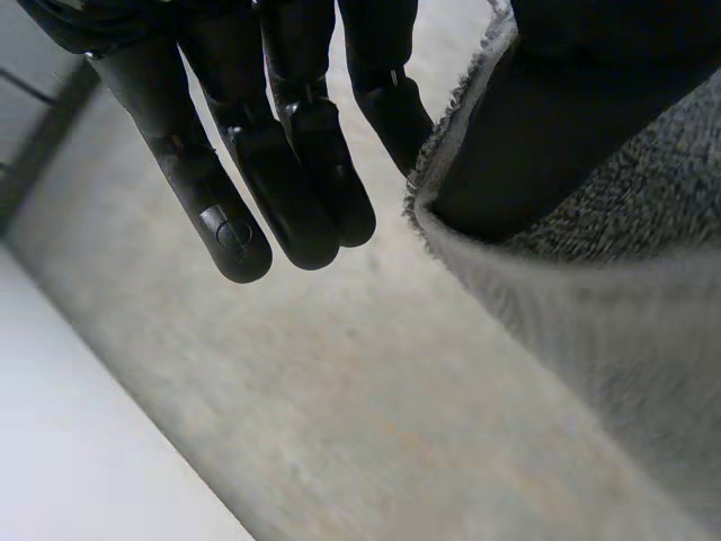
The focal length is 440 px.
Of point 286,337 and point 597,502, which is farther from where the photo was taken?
point 286,337

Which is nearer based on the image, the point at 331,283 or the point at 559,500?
the point at 559,500

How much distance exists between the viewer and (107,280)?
90.4 cm

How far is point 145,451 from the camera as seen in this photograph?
64.0 cm

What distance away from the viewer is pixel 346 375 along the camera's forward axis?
60.2 cm

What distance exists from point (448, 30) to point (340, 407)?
61.4cm

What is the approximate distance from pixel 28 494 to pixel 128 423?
20.8 cm

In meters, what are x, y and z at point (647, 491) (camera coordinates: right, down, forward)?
(0.277, 0.211, 0.425)

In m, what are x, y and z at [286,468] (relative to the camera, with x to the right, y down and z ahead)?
(-0.102, 0.263, 0.598)

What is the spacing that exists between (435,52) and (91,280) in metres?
0.813

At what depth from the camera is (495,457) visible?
49.1cm

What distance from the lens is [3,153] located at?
43.84 inches

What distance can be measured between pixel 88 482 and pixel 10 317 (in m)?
0.454

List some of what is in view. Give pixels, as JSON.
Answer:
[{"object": "towel", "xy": [608, 306]}]

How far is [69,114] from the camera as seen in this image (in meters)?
1.176

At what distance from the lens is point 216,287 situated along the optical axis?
761 millimetres

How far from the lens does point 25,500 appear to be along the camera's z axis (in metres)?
0.467
